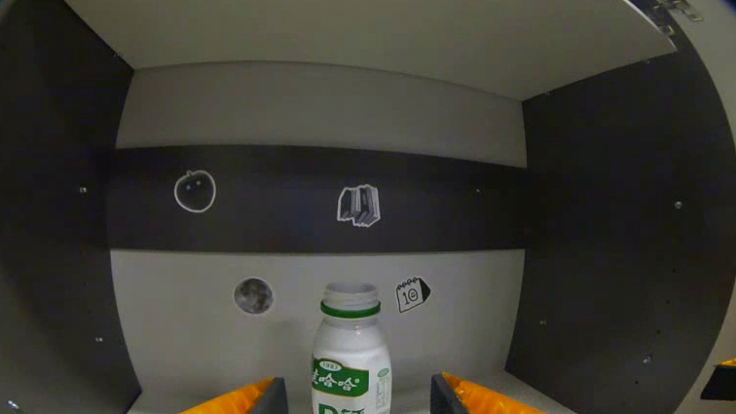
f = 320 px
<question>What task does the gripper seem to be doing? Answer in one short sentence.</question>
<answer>It seems to be reaching for a white bottle to pick it up.</answer>
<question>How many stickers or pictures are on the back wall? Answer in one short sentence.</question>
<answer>There are four stickers on the back wall.</answer>
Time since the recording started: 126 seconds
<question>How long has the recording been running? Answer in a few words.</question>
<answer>126 seconds</answer>
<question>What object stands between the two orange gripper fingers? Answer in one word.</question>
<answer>Bottle</answer>
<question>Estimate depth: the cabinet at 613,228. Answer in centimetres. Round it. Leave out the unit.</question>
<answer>24</answer>
